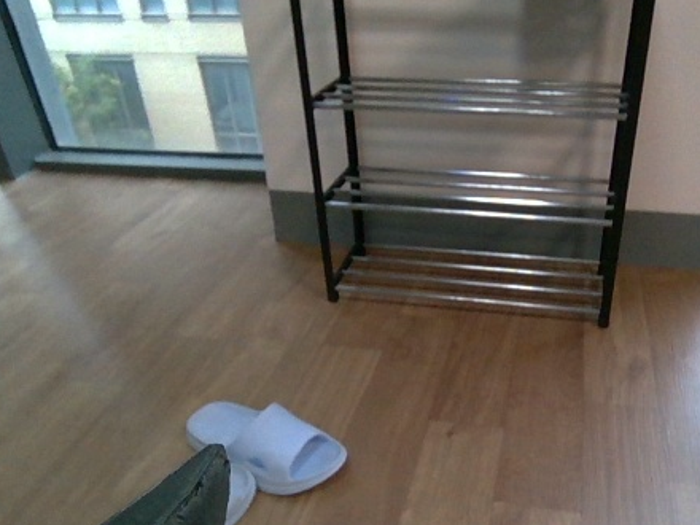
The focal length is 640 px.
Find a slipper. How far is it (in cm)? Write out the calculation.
Position in the image: (290, 457)
Edge pixels: (248, 468), (285, 411)
Apparent size = sqrt((285 - 248)**2 + (468 - 411)**2) = 68 px
Actual size ~ 8.3 cm
Depth = focal length * actual size / apparent size = 640 * 8.3 / 68 = 78.1 cm
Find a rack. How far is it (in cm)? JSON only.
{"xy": [425, 274], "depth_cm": 120.3}
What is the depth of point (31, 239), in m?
1.348
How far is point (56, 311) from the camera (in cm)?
110.7
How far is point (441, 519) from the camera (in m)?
0.722
